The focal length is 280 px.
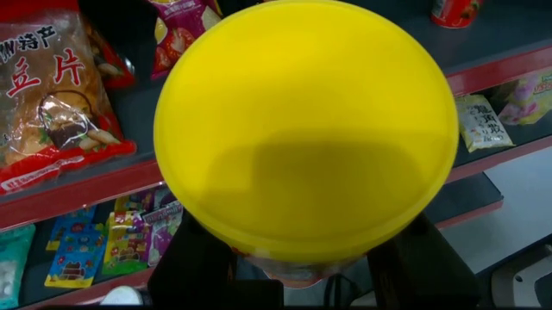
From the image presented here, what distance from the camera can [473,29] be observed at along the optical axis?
1.461 ft

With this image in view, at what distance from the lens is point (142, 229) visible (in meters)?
0.731

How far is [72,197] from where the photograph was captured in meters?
0.358

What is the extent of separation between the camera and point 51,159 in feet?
1.138

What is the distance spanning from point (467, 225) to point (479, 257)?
0.135 m

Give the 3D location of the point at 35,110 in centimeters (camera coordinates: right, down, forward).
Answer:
(-29.8, -6.2, 34.3)

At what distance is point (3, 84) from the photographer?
34.7 centimetres

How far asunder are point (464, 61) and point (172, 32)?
0.438 m

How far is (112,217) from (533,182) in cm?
172.5

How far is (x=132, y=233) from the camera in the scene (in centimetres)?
72.9

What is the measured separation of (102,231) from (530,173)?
5.798 feet

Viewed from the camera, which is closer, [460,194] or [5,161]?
[5,161]

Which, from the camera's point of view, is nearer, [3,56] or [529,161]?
[3,56]

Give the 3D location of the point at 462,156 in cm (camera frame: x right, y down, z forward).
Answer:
(53.0, -1.2, 79.2)

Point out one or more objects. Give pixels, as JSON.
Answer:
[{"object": "low can", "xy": [307, 129]}]

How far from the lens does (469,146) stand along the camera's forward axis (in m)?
0.802

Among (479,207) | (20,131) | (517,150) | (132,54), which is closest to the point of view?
(20,131)

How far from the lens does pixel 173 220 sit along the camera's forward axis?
2.380 ft
